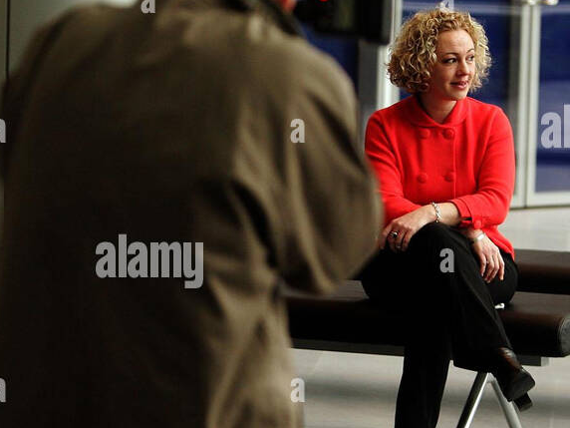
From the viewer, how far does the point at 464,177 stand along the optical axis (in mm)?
5672

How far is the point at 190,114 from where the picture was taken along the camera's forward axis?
6.70 feet

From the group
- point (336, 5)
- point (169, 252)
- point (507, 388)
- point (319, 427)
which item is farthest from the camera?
point (319, 427)

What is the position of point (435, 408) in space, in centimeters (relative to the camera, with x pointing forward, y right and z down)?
(533, 44, 57)

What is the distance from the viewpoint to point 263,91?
205cm

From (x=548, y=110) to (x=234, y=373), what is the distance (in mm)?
12800

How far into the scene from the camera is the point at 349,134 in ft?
6.88

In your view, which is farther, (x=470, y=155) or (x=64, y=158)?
(x=470, y=155)

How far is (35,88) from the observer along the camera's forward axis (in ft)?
7.17

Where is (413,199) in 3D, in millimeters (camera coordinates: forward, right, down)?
(5649, 394, -45)

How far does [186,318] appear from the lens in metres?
2.07

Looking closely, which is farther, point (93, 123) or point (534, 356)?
point (534, 356)

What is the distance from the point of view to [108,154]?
81.9 inches

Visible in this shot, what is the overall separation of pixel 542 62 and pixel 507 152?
9027 mm

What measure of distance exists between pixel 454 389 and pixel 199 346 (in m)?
5.05

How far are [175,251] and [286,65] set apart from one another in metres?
0.24

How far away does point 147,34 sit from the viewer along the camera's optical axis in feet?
6.93

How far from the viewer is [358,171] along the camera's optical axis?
2.11 meters

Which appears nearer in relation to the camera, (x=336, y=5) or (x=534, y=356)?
(x=336, y=5)

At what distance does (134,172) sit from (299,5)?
19.9 inches

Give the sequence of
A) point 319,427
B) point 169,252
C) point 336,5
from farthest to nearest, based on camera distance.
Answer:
point 319,427
point 336,5
point 169,252

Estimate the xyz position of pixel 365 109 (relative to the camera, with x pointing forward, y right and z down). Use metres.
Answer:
(13.89, 0.60, -0.79)

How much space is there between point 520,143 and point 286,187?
12.5 m
